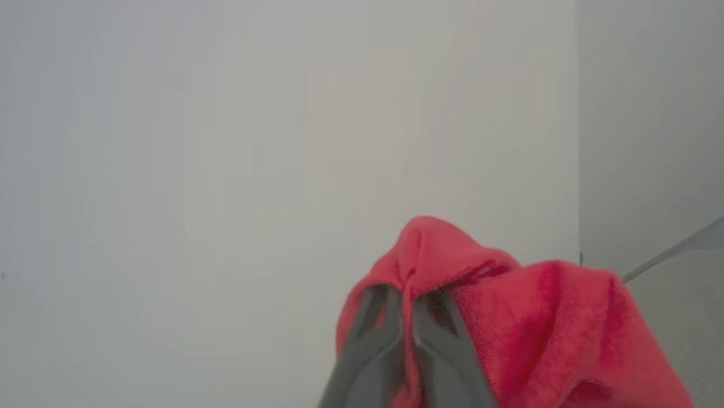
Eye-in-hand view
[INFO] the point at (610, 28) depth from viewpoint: 56.4 cm
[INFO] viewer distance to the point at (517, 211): 62.1 cm
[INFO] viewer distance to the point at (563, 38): 54.1 cm
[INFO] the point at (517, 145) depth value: 57.6 cm
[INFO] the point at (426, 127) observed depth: 51.4 cm
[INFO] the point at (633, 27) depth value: 57.9 cm
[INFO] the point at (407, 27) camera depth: 46.1 cm
